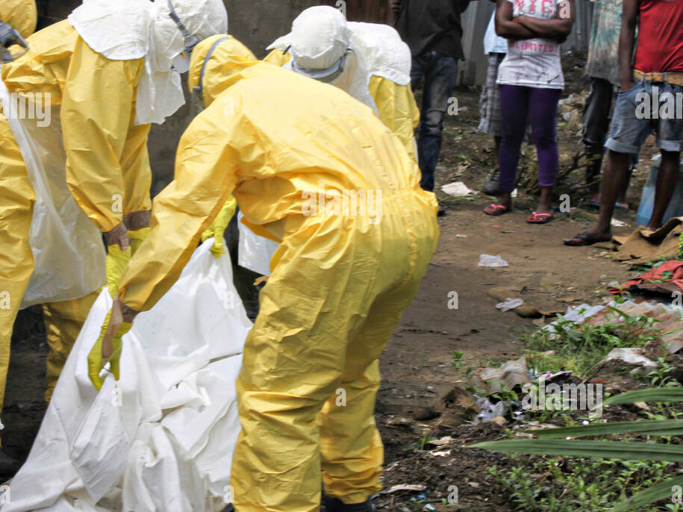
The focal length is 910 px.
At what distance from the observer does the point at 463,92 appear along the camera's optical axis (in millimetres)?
9531

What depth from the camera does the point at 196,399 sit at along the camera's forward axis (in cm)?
322

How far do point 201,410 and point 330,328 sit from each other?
864mm

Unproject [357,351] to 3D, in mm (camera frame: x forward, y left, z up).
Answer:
(2832, -49, -297)

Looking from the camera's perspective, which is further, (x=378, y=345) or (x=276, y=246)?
(x=276, y=246)

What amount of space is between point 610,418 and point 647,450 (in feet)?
7.33

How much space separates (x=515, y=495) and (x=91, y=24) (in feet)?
7.28

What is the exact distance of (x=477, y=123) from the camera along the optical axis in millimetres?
8805

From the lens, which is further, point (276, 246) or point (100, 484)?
point (276, 246)

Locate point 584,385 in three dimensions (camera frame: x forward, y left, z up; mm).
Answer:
(3721, -990, -527)

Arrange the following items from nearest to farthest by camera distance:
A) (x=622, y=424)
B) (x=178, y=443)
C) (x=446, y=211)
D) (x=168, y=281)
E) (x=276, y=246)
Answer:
(x=622, y=424) → (x=168, y=281) → (x=178, y=443) → (x=276, y=246) → (x=446, y=211)

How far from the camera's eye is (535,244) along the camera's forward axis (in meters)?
5.99

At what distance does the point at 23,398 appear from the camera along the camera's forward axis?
3976 millimetres

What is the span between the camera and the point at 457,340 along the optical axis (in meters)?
4.60

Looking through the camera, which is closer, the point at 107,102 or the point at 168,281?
the point at 168,281

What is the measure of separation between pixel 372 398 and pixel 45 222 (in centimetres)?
153

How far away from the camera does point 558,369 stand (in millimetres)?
3910

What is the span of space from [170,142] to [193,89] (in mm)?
2056

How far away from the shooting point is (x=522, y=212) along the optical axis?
6.69 meters

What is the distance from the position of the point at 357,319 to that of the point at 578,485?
1041mm

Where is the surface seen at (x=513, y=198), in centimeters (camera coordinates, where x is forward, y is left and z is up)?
(698, -132, 44)

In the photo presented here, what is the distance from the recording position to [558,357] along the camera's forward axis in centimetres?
400

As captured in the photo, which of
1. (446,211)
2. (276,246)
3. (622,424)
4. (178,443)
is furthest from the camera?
(446,211)
